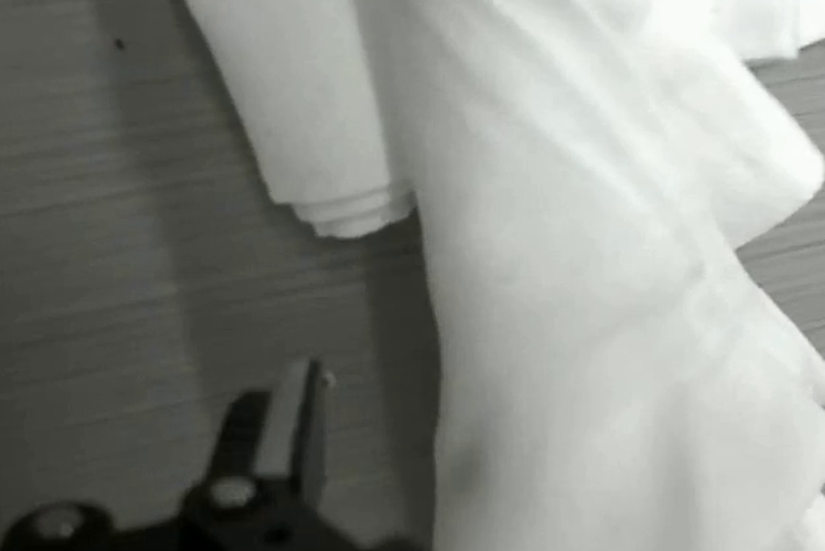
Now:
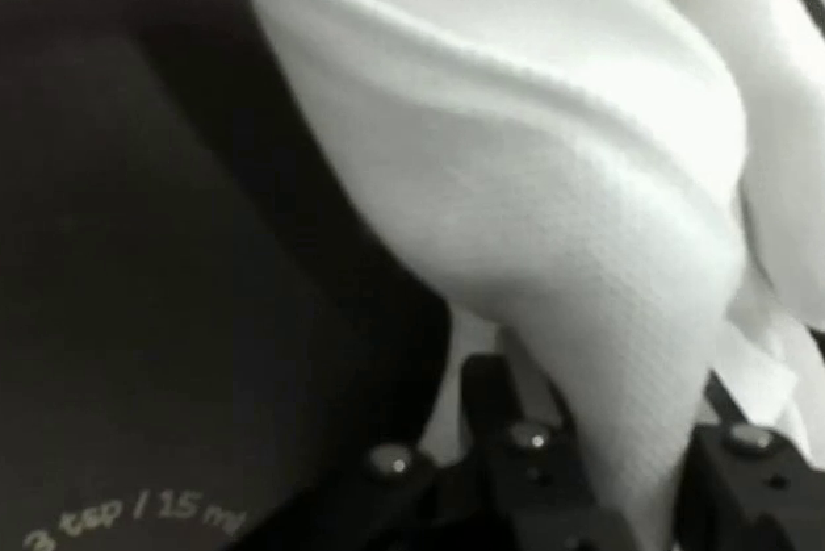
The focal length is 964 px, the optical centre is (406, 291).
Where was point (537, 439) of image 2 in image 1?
on the gripper
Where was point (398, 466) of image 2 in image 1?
on the gripper
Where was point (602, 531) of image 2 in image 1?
on the gripper
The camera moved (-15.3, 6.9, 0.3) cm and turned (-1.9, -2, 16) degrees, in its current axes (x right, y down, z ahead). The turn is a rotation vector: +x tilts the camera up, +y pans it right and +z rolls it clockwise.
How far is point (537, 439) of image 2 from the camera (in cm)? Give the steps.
Match in image 1: it moves with the camera, so can't triangulate
Estimated depth ≈ 12.7 cm
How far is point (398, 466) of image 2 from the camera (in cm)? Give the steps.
Match in image 1: it moves with the camera, so can't triangulate
Estimated depth ≈ 11.9 cm
